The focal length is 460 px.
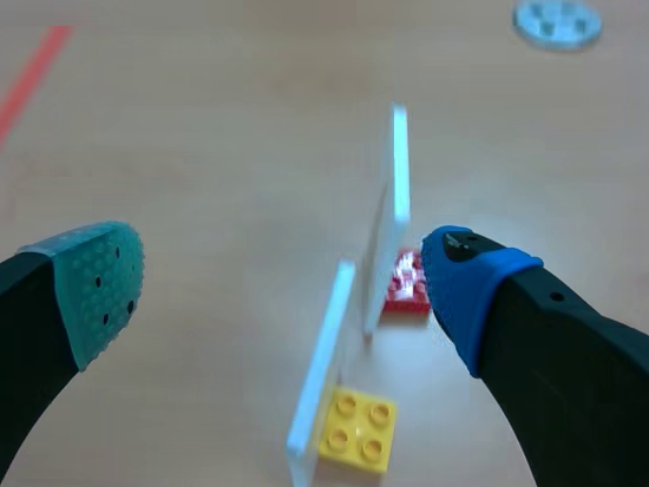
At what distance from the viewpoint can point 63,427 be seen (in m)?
0.245

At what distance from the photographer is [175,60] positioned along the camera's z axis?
0.422m

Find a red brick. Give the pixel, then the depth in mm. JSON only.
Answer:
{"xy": [407, 284], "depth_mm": 277}

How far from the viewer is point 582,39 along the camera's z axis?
0.426 metres

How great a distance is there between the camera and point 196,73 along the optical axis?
1.345 feet

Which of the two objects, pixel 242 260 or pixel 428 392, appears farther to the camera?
pixel 242 260

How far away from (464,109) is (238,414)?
292 mm

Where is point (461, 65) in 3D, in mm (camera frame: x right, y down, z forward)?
(124, -162, 412)

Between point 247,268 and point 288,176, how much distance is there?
0.268 ft

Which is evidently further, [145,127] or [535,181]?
[145,127]

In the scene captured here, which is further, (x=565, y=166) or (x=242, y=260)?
(x=565, y=166)

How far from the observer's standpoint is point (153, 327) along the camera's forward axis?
27.6cm

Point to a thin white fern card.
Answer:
(321, 376)

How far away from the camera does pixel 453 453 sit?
23.6 cm

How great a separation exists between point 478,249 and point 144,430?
215 millimetres

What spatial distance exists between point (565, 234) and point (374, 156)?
0.475ft

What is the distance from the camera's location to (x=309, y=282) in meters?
0.292

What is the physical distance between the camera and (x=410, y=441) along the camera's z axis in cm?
24.0

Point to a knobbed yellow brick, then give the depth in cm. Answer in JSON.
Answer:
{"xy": [356, 428], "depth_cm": 23.1}

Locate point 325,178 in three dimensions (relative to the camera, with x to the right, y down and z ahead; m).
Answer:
(0.000, -0.048, 0.339)
